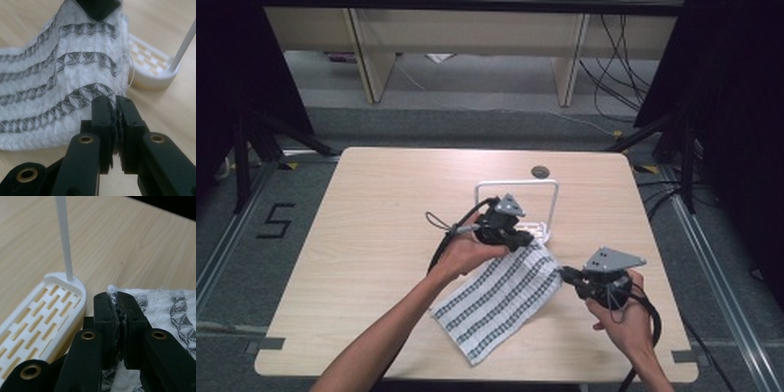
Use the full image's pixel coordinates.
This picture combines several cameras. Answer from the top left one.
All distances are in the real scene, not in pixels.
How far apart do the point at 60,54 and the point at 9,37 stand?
0.20 meters

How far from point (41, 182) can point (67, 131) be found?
50 mm

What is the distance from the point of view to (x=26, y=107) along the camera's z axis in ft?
0.65

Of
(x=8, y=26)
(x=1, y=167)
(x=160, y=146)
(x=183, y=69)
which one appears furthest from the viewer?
(x=8, y=26)

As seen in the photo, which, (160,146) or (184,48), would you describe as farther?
(184,48)

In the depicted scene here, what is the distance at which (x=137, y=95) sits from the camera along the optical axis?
0.23 meters

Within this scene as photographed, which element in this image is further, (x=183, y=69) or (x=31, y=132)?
(x=183, y=69)

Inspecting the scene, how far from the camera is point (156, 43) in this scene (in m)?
0.29

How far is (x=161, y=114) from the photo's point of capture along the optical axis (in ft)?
0.70

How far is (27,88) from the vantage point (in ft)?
0.69

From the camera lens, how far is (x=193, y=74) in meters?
0.26

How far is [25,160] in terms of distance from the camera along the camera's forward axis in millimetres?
170

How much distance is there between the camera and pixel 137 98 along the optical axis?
0.22 m

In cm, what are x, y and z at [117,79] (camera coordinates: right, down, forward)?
(1.2, -1.1, 11.1)

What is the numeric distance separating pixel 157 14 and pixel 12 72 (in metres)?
0.28

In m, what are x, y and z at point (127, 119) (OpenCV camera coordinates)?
(0.013, 0.009, 0.080)
